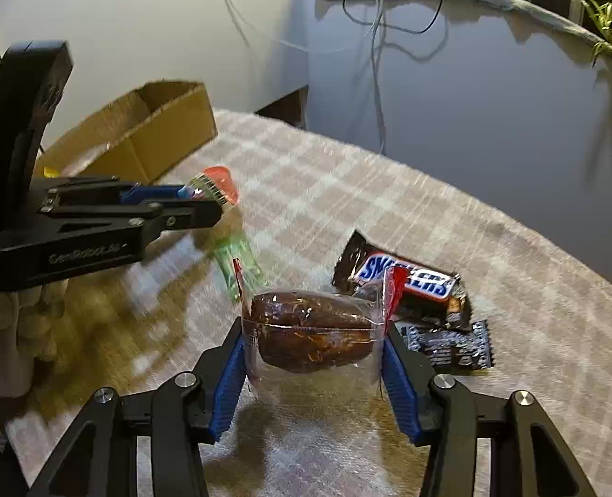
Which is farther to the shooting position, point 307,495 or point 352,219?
point 352,219

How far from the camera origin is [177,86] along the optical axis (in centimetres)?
28.4

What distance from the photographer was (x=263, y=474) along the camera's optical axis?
0.353ft

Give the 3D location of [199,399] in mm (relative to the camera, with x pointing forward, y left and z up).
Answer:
(70, 30, -43)

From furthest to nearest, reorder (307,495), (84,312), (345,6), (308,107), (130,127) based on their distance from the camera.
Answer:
(308,107)
(345,6)
(130,127)
(84,312)
(307,495)

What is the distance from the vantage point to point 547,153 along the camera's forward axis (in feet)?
1.302

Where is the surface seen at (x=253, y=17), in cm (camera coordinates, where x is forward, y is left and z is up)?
(44.3, 10.9, 47.5)

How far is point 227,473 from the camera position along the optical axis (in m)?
0.107

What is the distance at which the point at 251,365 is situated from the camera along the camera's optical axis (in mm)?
101

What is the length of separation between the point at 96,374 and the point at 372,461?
174 millimetres

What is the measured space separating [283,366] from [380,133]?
681 mm

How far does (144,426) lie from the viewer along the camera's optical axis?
0.196 ft

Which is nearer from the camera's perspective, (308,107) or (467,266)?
(467,266)

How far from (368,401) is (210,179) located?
0.168 meters

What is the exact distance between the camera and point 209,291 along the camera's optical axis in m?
0.175

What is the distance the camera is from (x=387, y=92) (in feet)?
1.855

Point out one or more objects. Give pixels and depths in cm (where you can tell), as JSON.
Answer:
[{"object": "brown bar", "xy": [412, 282]}, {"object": "brown cake", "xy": [312, 331], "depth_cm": 9.6}]

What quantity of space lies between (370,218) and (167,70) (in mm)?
446
